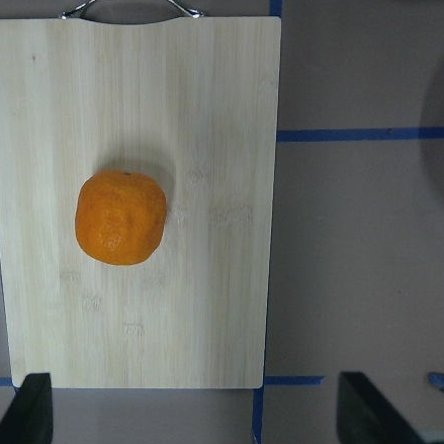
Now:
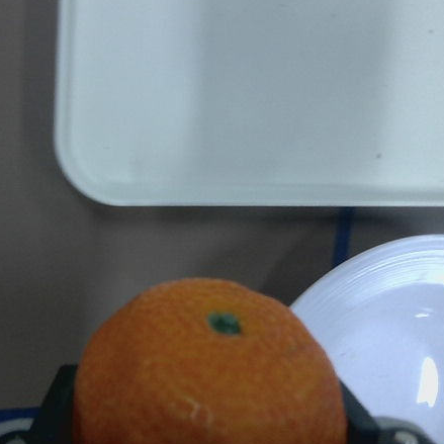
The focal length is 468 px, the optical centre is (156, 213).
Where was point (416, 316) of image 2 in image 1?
out of view
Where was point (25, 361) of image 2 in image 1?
[379, 93]
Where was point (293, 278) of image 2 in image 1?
out of view
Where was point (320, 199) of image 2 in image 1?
out of view
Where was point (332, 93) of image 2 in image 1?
out of view
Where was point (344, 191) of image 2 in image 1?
out of view
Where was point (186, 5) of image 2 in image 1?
out of view
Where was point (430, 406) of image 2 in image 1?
out of view
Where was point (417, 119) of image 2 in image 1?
out of view
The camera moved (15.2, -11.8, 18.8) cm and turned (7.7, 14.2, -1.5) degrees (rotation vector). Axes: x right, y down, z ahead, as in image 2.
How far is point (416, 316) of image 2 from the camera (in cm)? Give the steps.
Same point in image 1: out of view, so can't triangulate
Estimated depth ≈ 27.2 cm
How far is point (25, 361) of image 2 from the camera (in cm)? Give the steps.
Same point in image 1: (379, 93)
Lens distortion: small
Without the rotation = (379, 93) rotated by (-7.7, -14.2, 1.5) degrees = (248, 169)
Parallax in x = 248 - 25 = 223 px
Pixels from centre = 248 - 156 = 92 px
Depth = (focal length * move right - pixels from centre * move ahead) / parallax = (468 * 15.2 - 92 * 18.8) / 223 = (7113.6 - 1729.6) / 223 = 5384 / 223 = 24.1 cm
